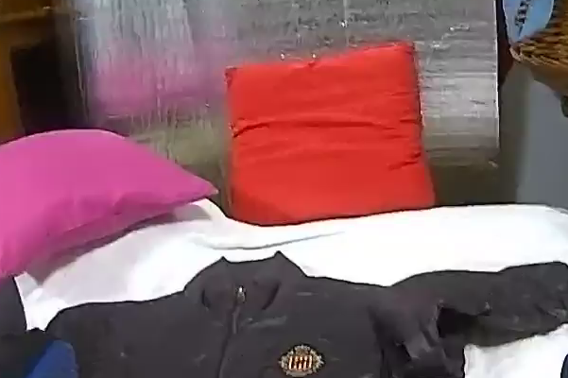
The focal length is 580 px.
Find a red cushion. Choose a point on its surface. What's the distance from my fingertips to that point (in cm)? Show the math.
Where the fingertips would meet: at (320, 327), depth ≈ 12.9 cm
Red cushion: at (327, 139), depth ≈ 115.8 cm
Ahead = object depth − fingertip depth = 115.8 − 12.9 = 102.9 cm
Right of the fingertips ≈ 2.3 cm
Down from the fingertips ≈ -9.2 cm
Total distance = √(ahead² + right² + down²) = √(102.9² + 2.3² + (-9.2)²) = 103.3 cm
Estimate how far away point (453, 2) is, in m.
1.20
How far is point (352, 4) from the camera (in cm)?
123.3
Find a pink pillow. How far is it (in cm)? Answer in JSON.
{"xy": [43, 195], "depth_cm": 80.3}
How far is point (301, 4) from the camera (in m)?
1.24
